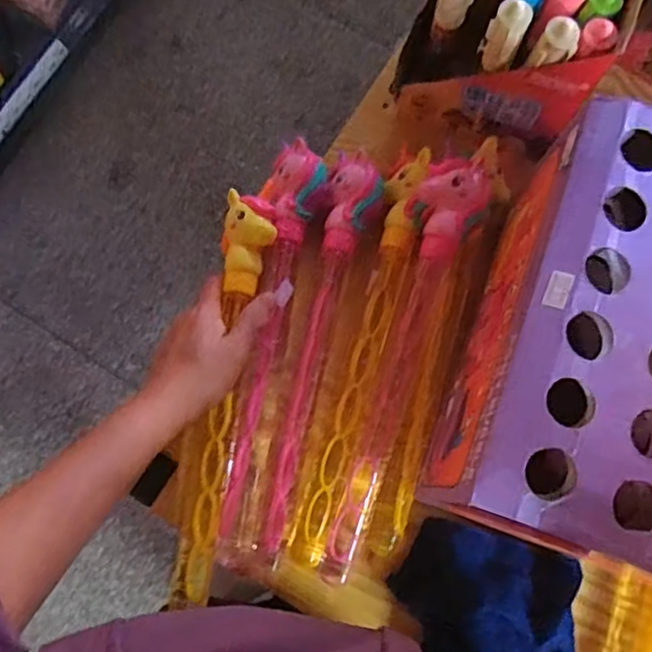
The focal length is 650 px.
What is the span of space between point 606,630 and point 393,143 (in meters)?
0.433

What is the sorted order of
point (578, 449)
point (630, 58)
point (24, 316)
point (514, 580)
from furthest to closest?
1. point (24, 316)
2. point (630, 58)
3. point (514, 580)
4. point (578, 449)

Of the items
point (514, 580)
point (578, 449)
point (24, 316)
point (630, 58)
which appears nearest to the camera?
point (578, 449)

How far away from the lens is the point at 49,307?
4.686 feet

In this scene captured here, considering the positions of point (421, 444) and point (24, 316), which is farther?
point (24, 316)

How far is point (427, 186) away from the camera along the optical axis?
517mm

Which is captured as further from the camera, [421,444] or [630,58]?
[630,58]

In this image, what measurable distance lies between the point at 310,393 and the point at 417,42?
0.970 feet

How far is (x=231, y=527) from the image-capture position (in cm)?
49.5

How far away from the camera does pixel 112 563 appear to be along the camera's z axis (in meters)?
1.305

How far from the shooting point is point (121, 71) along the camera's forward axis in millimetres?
1457

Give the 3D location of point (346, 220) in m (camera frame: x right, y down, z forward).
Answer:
(0.017, -0.086, 0.535)

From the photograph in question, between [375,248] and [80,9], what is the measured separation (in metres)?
1.197

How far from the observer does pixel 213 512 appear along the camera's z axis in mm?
500

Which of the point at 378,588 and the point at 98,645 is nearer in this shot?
the point at 98,645

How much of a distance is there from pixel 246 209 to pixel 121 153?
1030 mm

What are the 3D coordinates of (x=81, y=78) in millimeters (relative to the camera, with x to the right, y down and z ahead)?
(-539, -544, 1435)

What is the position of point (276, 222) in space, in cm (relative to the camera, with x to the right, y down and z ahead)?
(-4.1, -8.5, 53.6)

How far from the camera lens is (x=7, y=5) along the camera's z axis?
1269 mm

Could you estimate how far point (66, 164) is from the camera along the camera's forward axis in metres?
1.431

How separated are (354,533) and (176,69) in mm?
1284

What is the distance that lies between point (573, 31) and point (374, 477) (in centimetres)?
33.8

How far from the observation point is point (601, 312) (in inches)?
14.39
